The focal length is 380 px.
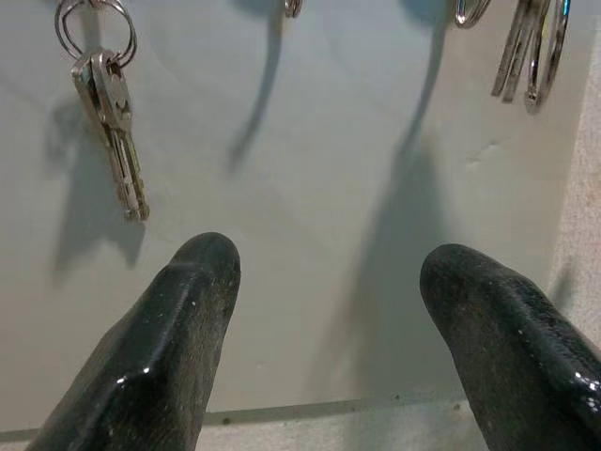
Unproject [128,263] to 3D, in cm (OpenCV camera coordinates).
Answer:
(-6.9, 1.6, 15.1)

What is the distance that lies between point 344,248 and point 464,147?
65 millimetres

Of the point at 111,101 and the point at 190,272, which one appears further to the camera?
the point at 111,101

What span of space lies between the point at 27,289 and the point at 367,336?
0.14 metres

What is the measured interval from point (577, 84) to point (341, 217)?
0.363 feet

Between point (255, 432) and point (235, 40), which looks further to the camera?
point (255, 432)

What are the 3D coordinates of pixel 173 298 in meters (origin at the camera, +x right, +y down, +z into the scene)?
(-0.024, 0.014, 0.069)

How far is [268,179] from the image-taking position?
0.494 feet

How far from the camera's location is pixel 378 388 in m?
0.19

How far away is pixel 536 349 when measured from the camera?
6.1cm

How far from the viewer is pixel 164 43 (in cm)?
13.3

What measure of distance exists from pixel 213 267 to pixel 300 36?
9.7cm

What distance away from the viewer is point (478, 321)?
0.08 m

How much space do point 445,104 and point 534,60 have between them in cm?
3.8

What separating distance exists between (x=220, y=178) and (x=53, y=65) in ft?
0.22

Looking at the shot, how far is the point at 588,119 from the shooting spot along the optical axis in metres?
0.16

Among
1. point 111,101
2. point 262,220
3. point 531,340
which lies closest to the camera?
point 531,340

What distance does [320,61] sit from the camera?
14.2cm

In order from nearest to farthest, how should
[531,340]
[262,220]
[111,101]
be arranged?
[531,340] → [111,101] → [262,220]

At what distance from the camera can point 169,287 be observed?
0.07 metres

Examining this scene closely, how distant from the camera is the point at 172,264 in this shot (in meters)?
0.08

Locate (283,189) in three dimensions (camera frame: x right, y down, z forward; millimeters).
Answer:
(-8, -13, 152)

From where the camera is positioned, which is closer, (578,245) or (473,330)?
(473,330)
